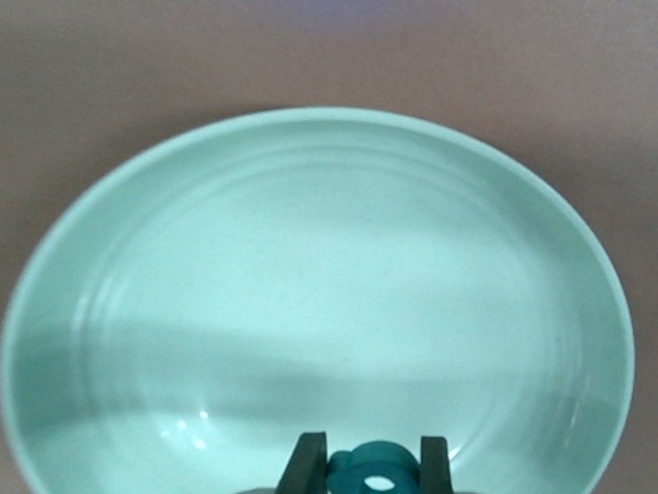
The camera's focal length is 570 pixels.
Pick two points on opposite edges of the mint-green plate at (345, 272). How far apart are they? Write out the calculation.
True size ≈ 18.3 cm
Edges: (4, 330), (628, 311)
Size in the image = sqrt((628 - 4)^2 + (330 - 311)^2) = 624 px
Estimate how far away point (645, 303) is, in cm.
20.8
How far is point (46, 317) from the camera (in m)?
0.165
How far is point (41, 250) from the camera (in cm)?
15.0
